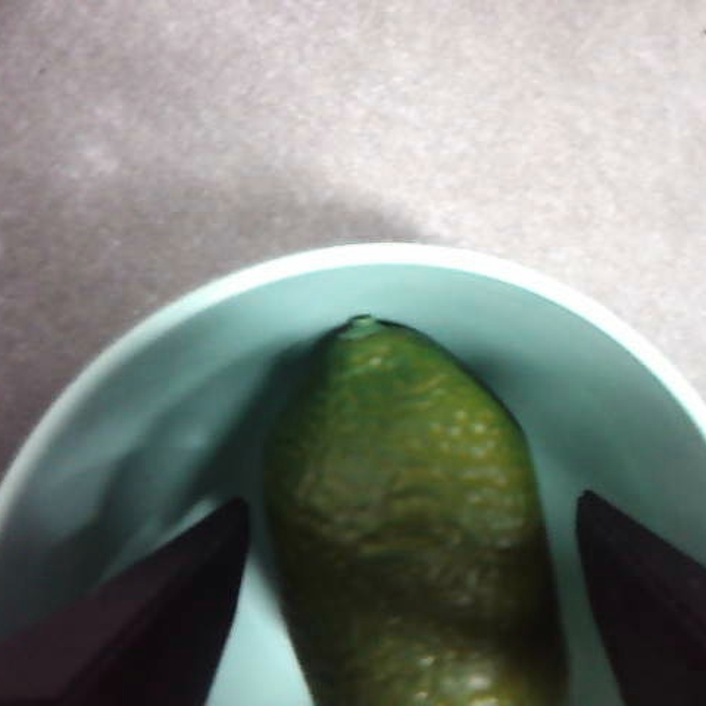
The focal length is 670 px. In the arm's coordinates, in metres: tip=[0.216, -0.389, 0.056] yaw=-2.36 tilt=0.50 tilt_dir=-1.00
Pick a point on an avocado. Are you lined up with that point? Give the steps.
Avocado: at (409, 508)
Going straight down, the gripper lands at: (420, 514)
Gap right in the image ~ -0.004 m
Gap up in the image ~ 0.003 m
Image right, in the arm's axes = (cos(yaw), sin(yaw)) = (cos(-2.36), sin(-2.36)) = (-0.710, -0.704)
Image up, in the arm's axes = (-sin(yaw), cos(yaw)) = (0.704, -0.710)
Move = gap right * image right + gap up * image up = -0.004 * (-0.710, -0.704) + 0.003 * (0.704, -0.710) = (0.005, 0.001) m
Goal = tip + move = (0.216, -0.389) + (0.005, 0.001) = (0.221, -0.388) m
Length of the move = sqrt(0.005**2 + 0.001**2) = 0.005 m
Lined up (within 0.02 m)? 0.005 < 0.02, so yes
